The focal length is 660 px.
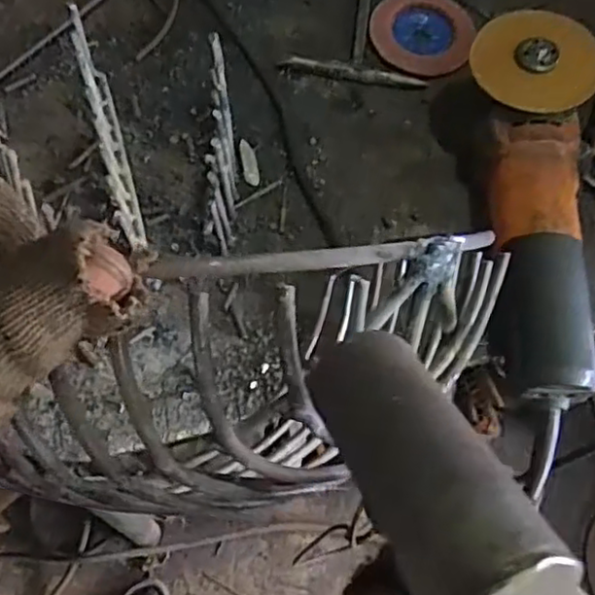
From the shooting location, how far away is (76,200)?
51.2cm

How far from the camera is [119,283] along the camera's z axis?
160 millimetres

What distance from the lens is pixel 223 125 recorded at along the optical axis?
43.9 cm

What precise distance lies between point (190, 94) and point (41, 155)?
5.22 inches

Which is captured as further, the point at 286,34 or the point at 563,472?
the point at 563,472

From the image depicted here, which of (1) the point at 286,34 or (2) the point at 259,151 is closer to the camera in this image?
(2) the point at 259,151

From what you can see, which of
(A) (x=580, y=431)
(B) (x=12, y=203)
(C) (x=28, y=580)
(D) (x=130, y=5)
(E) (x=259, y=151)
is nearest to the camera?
(B) (x=12, y=203)

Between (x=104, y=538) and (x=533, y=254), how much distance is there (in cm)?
101.8

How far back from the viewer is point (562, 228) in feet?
1.46

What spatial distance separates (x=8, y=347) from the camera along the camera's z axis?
16.0cm

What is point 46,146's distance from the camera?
52.9 cm

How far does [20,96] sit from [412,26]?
34.8cm

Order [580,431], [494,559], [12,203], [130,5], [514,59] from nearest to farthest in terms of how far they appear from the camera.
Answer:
[494,559] → [12,203] → [514,59] → [130,5] → [580,431]

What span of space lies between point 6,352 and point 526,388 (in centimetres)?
35.3

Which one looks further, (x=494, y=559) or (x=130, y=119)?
(x=130, y=119)

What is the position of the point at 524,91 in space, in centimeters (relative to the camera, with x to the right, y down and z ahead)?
(15.8, -14.3, 46.2)

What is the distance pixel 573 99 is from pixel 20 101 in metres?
0.43

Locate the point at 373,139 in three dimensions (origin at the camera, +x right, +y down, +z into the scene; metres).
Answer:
(0.065, -0.134, 0.560)

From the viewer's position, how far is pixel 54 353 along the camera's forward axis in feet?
0.54

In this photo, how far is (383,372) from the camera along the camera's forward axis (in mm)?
159

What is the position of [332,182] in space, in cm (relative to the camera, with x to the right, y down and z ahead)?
(2.9, -9.4, 53.7)

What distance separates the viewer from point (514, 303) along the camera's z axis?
17.76 inches

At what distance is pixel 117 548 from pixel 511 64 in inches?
42.06
